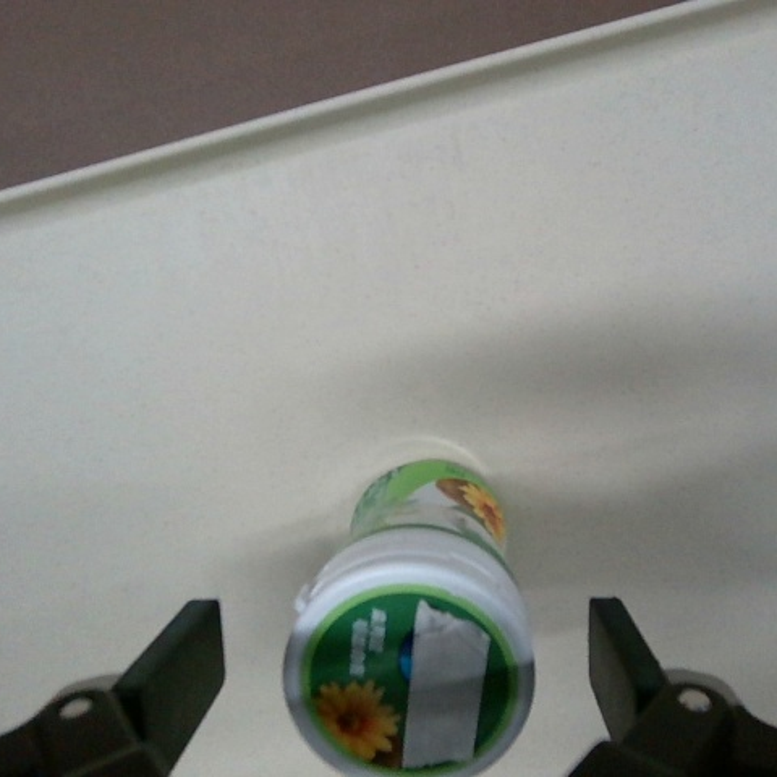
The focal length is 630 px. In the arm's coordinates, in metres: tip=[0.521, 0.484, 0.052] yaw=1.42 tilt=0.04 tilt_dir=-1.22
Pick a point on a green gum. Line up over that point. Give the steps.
Green gum: pixel (411, 656)
Where the gripper would land: (408, 603)
Gap right in the picture: about 0.003 m
Gap up in the picture: about 0.000 m
Picture right, in the arm's axes = (cos(yaw), sin(yaw)) = (cos(1.42), sin(1.42)) = (0.150, 0.989)
Picture up, in the arm's axes = (-sin(yaw), cos(yaw)) = (-0.989, 0.150)
Move = gap right * picture right + gap up * picture up = 0.003 * (0.150, 0.989) + 0.000 * (-0.989, 0.150) = (0.000, 0.003) m
Goal = tip + move = (0.521, 0.484) + (0.000, 0.003) = (0.521, 0.487) m
Distance to move = sqrt(0.000^2 + 0.003^2) = 0.003 m
Lined up before moving (within 0.02 m)? 0.003 < 0.02, so yes
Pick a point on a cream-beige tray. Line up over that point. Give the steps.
Cream-beige tray: pixel (701, 322)
Where the gripper would land: (408, 603)
Gap right in the picture: about 0.090 m
Gap up in the picture: about 0.065 m
Picture right, in the arm's axes = (cos(yaw), sin(yaw)) = (cos(1.42), sin(1.42)) = (0.150, 0.989)
Picture up, in the arm's axes = (-sin(yaw), cos(yaw)) = (-0.989, 0.150)
Move = gap right * picture right + gap up * picture up = 0.090 * (0.150, 0.989) + 0.065 * (-0.989, 0.150) = (-0.051, 0.099) m
Goal = tip + move = (0.521, 0.484) + (-0.051, 0.099) = (0.470, 0.583) m
Distance to move = sqrt((-0.051)^2 + 0.099^2) = 0.111 m
Lined up before moving (within 0.02 m)? 0.111 >= 0.02, so no
